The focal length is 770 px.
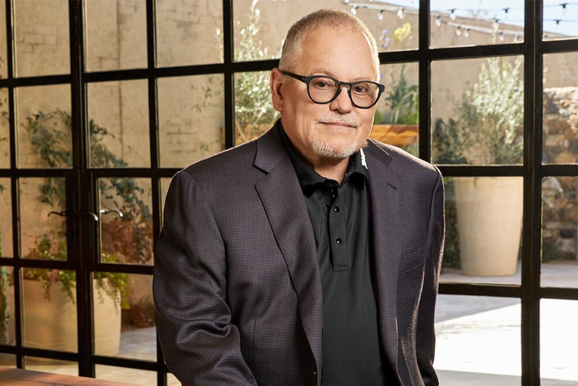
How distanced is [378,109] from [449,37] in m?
0.41

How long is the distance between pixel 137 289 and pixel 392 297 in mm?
2417

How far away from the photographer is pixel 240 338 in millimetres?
1749

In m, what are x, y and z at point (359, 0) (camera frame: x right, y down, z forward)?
(0.30, -0.82, 3.29)

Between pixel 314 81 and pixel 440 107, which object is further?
pixel 440 107

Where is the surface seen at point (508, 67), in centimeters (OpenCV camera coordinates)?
(86, -49, 300)

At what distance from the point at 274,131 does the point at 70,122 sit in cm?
243

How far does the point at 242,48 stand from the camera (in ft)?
11.7

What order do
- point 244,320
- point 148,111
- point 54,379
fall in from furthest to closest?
point 148,111 → point 54,379 → point 244,320

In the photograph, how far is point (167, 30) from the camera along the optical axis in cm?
376

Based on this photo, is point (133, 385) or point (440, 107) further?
point (440, 107)

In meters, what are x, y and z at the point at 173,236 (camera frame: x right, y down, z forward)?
(-0.27, 0.10, 1.79)

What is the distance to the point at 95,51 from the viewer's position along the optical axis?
13.1 feet

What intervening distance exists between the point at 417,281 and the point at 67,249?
8.79 ft

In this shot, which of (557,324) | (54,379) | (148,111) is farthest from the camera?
(148,111)

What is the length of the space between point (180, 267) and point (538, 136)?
5.73ft

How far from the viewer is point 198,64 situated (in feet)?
12.1

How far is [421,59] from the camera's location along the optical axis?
3.17 metres

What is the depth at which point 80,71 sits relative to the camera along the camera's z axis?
4031mm

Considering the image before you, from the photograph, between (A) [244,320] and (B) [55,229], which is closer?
(A) [244,320]

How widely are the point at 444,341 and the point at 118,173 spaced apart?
1.84 metres

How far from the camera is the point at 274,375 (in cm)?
177

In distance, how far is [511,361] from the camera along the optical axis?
3.08 metres
